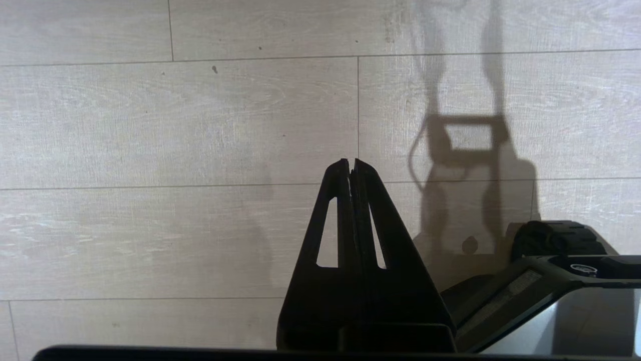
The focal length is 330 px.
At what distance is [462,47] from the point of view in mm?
493

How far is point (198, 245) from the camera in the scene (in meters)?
0.55

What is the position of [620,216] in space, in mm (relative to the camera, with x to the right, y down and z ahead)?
(486, 56, 530)

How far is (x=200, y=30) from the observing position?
49.5 centimetres

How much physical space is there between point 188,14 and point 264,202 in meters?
0.31

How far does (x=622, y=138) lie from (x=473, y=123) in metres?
0.23

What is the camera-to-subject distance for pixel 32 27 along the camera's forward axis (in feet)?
1.63

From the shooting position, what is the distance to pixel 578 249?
0.41 metres

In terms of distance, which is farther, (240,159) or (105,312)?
(105,312)

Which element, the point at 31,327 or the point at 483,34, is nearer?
the point at 483,34

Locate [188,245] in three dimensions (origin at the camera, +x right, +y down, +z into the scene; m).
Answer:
(-0.228, 0.106, 0.545)

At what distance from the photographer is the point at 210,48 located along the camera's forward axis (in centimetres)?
49.9

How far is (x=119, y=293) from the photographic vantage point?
22.04 inches

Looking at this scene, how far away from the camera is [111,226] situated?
543 mm

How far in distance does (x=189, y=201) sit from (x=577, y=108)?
634 millimetres

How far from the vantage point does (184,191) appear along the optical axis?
0.53m

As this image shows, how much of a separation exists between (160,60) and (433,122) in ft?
1.43

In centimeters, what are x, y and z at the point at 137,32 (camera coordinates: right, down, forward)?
(-28.5, -23.1, 49.6)

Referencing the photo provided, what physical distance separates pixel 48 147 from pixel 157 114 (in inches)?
7.60

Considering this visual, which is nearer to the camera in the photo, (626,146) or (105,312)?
(626,146)

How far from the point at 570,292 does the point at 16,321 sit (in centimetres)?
83.0
